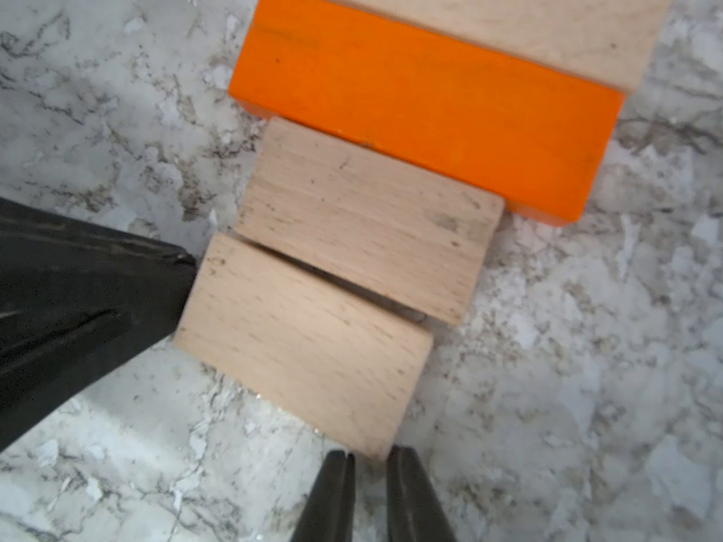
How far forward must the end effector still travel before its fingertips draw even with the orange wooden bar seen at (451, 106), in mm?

31 mm

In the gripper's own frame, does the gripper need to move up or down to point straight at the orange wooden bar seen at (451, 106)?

Up

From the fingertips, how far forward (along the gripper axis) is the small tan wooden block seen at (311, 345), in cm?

1.0 cm

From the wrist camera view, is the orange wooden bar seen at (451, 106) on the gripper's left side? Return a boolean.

False

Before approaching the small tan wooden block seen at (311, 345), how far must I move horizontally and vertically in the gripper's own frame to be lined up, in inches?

0.4 in left, 1.1 in up

